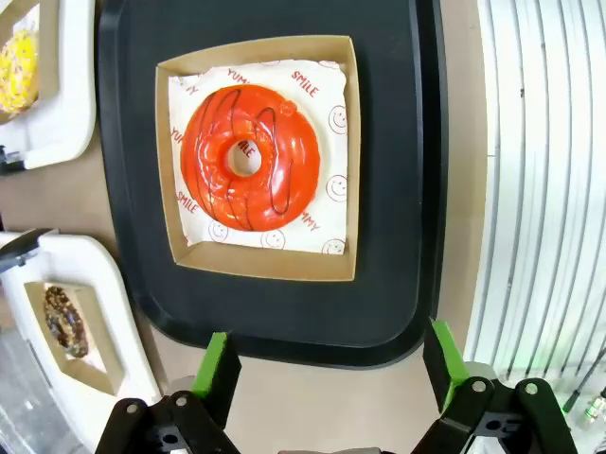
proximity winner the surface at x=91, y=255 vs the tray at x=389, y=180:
tray at x=389, y=180
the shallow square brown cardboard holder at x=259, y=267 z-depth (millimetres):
236
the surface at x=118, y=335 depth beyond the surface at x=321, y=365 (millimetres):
71
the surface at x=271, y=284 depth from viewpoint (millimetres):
266
